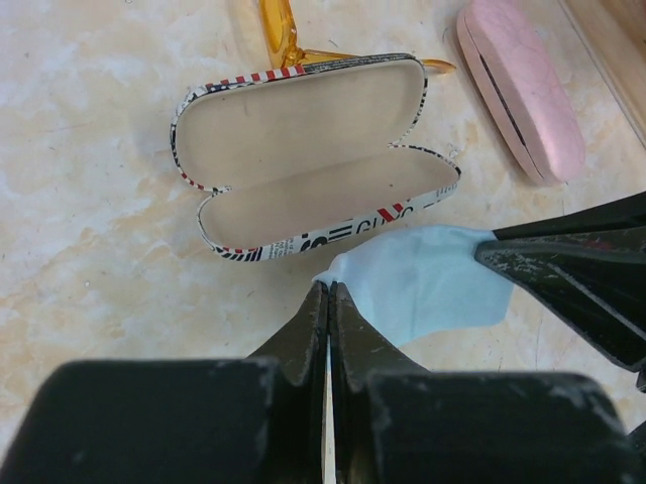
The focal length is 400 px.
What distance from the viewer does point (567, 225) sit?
162mm

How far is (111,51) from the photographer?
220 millimetres

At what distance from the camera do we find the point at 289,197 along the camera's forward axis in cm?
24.3

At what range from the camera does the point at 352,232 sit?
20.8cm

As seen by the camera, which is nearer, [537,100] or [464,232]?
[464,232]

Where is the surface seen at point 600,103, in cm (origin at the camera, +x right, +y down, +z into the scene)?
(26.2, -13.4, 37.5)

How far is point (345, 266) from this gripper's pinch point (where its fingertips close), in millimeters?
15

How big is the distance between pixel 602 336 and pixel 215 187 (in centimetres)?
20.4

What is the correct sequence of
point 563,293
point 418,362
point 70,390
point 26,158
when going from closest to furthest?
point 70,390 < point 563,293 < point 26,158 < point 418,362

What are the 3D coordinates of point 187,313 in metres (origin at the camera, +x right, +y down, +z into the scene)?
(-0.077, 0.039, 0.215)

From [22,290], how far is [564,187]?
0.391 m

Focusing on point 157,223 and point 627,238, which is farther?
point 157,223

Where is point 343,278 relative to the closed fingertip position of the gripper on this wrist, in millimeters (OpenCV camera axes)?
(5, -5, 8)

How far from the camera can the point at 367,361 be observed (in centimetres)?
7.8

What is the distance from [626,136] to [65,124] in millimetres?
468

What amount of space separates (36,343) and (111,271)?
4.6 centimetres

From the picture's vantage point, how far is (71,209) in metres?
0.201

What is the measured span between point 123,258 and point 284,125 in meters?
0.119

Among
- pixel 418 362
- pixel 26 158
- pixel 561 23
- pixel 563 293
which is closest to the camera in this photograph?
pixel 563 293

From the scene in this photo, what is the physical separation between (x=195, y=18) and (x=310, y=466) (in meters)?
0.259

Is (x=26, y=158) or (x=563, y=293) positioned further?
(x=26, y=158)

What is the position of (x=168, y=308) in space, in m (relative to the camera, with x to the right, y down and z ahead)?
(-0.086, 0.035, 0.212)

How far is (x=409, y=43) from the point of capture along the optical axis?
0.982 feet

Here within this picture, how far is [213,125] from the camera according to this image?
7.99 inches

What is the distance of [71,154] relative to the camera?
205 millimetres

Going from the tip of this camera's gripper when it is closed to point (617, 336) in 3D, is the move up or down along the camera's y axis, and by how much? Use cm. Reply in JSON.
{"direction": "down", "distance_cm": 2.0}

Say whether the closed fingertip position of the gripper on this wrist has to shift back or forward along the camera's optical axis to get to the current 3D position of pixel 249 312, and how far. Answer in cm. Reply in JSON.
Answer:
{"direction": "forward", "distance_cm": 7.8}
